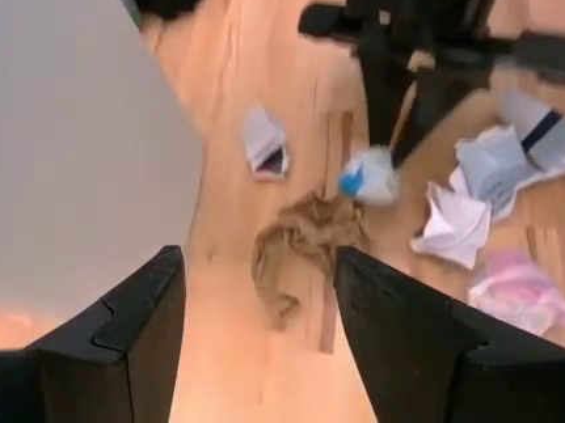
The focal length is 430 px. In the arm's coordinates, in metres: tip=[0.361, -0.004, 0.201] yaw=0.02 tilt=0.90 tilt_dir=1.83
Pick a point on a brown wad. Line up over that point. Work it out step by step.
Brown wad: pixel (308, 246)
Where the gripper would land: (335, 366)
Gap right in the picture: about -0.008 m
Gap up in the picture: about 0.084 m
Picture right, in the arm's axes = (cos(yaw), sin(yaw)) = (cos(0.02), sin(0.02)) = (1.000, 0.020)
Picture up, in the arm's axes = (-sin(yaw), cos(yaw)) = (-0.020, 1.000)
Move = gap right * picture right + gap up * picture up = -0.008 * (1.000, 0.020) + 0.084 * (-0.020, 1.000) = (-0.010, 0.084) m
Target = tip + move = (0.361, -0.004) + (-0.010, 0.084) = (0.351, 0.080) m
Length of the move = sqrt((-0.010)^2 + 0.084^2) = 0.085 m
Lined up already (within 0.02 m)? 0.085 >= 0.02, so no
